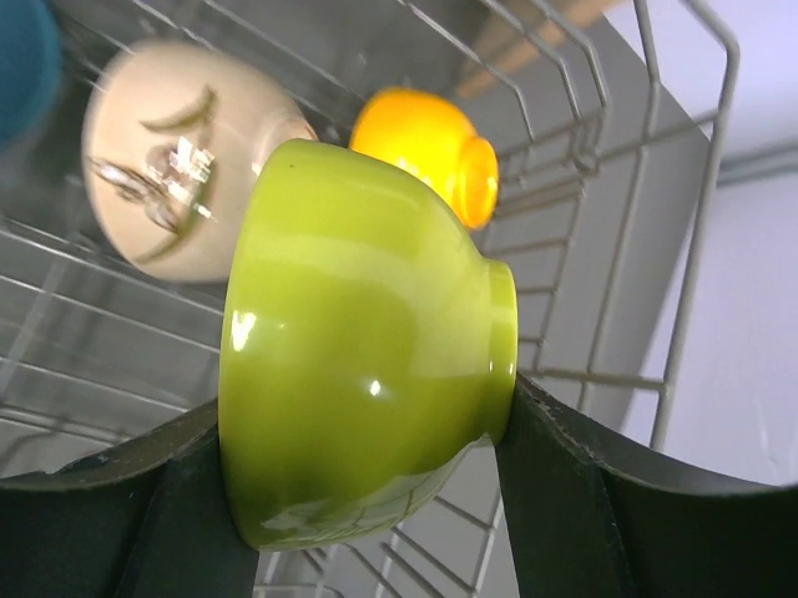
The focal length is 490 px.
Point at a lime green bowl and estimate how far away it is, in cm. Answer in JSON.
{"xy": [362, 336], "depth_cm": 8.7}
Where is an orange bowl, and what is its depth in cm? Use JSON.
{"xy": [430, 156], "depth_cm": 26.9}
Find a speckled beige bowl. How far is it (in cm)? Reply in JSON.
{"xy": [175, 162], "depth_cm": 19.5}
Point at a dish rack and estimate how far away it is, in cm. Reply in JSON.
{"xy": [680, 187], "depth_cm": 57.0}
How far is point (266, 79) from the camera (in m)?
0.229
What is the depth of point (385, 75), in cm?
39.1
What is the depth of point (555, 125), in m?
0.476
